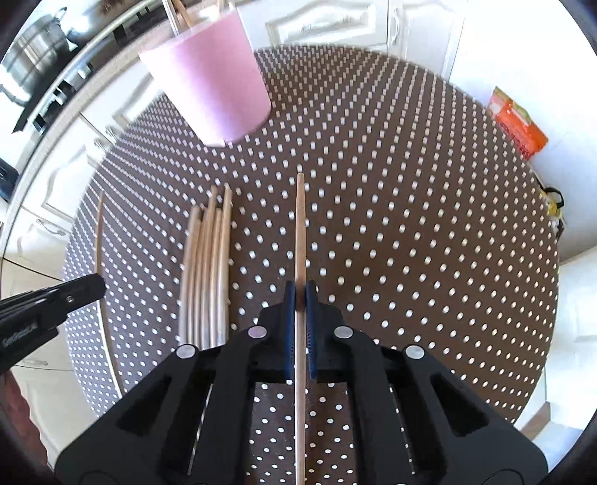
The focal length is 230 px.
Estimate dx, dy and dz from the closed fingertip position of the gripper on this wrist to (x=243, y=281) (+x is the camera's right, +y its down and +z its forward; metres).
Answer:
(-0.038, -0.003, 0.016)

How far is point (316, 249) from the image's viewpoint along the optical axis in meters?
0.15

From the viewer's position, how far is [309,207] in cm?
15.6

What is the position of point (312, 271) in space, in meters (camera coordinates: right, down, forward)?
(0.007, 0.025, 0.140)

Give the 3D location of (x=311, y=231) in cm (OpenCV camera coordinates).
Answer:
(0.7, 0.1, 14.9)

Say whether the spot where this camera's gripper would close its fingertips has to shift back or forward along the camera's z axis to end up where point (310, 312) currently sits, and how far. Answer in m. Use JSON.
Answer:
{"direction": "back", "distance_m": 0.037}

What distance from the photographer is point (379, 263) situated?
135 mm

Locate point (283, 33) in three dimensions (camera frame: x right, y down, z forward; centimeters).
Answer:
(-3.7, -42.7, 36.2)

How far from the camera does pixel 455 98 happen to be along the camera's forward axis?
0.567 ft

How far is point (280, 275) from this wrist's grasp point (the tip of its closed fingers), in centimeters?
2.0

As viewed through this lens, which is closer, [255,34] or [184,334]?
[184,334]

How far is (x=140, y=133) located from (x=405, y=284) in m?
0.35

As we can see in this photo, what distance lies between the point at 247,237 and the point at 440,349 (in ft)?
0.48

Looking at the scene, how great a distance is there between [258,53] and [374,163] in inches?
10.05

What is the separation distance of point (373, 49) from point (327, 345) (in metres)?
0.70

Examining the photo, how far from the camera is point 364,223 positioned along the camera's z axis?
14.5 cm

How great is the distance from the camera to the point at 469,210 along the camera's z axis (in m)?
0.14

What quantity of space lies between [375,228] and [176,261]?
0.15 meters

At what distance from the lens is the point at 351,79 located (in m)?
0.20

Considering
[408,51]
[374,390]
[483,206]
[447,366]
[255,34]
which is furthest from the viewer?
[408,51]

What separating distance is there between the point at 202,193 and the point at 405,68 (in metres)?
0.26

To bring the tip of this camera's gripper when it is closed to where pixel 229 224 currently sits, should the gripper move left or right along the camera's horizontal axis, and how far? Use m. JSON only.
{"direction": "left", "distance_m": 0.052}

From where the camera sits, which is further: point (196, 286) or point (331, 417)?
point (196, 286)

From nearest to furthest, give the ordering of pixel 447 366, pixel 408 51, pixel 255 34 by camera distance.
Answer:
pixel 447 366, pixel 255 34, pixel 408 51

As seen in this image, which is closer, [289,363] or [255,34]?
[289,363]

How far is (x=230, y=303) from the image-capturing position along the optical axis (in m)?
0.14

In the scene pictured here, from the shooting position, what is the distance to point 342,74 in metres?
0.21
